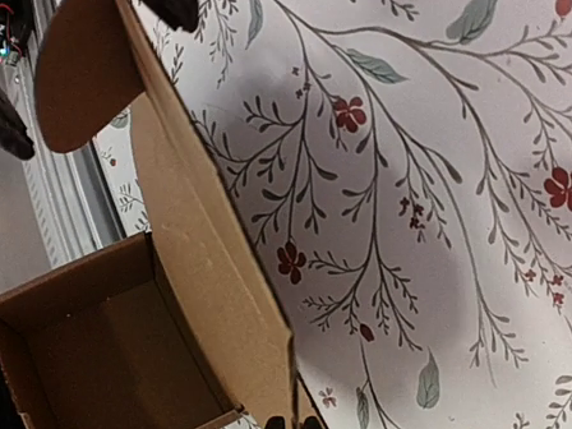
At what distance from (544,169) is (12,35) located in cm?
52.4

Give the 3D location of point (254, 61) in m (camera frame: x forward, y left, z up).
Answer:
(0.200, 0.015, 0.073)

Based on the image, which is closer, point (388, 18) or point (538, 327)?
point (538, 327)

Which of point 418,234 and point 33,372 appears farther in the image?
point 33,372

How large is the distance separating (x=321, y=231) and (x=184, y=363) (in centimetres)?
12.6

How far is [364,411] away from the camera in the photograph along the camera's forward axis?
0.187 metres

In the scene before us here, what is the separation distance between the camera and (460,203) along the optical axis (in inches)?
5.85

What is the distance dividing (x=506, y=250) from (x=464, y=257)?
0.016m

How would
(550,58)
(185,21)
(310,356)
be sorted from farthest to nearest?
1. (310,356)
2. (550,58)
3. (185,21)

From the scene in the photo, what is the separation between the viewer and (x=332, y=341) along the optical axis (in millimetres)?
194

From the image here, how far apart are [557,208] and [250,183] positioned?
13.9cm

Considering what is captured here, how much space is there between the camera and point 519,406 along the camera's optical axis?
0.140 meters

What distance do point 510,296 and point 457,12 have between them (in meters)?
0.104

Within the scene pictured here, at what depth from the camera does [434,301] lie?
0.523ft

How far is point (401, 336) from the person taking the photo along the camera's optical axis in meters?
0.170

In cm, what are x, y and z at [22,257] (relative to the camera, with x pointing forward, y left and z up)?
(48.8, 33.8, -5.5)

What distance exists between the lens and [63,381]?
0.232 meters

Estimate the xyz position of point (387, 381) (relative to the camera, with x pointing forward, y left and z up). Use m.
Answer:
(0.177, -0.044, -0.072)

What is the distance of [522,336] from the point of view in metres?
0.138

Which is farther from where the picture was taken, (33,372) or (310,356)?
(33,372)

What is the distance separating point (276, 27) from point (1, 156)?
0.497 metres

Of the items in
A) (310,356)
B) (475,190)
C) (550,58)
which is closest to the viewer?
(550,58)

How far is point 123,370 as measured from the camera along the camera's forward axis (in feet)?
0.790
